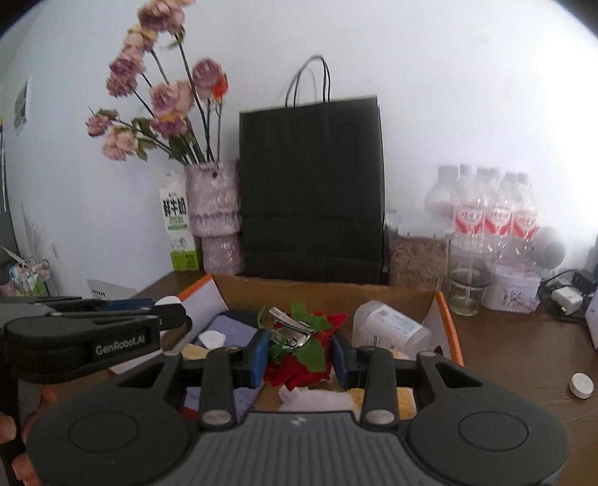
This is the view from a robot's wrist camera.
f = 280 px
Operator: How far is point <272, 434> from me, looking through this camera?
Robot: The camera is 5.0 cm from point <272, 434>.
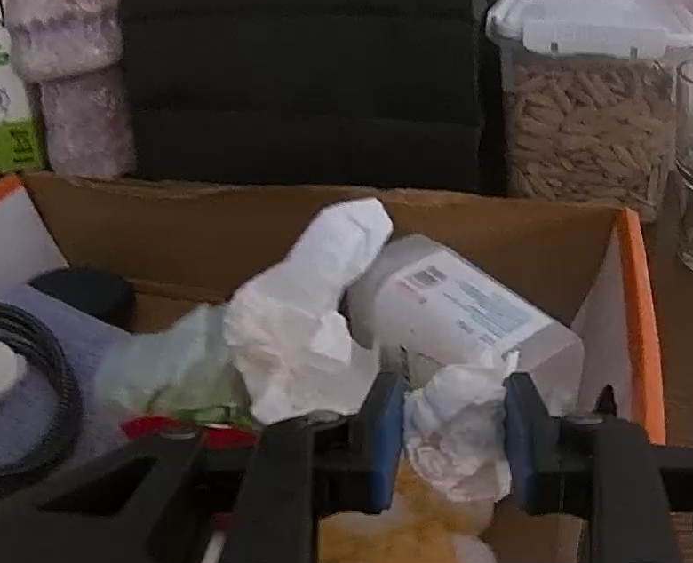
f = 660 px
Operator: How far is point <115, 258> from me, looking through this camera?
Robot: The camera is 35.7 cm from point <115, 258>.
